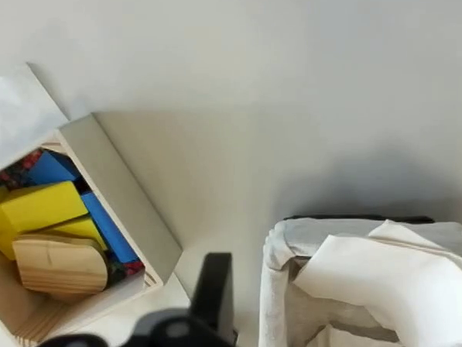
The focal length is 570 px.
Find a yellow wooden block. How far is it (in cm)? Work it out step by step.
Location: (42, 205)
Edges: (5, 214), (79, 198)
Apparent span = √((79 - 5)² + (214 - 198)²) = 76 px
Physical span ≈ 5.9 cm
Depth = focal length × physical span / apparent span = 570 × 5.9 / 76 = 44.2 cm
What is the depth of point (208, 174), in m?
0.44
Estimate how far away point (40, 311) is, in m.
0.47
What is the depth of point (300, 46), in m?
0.40
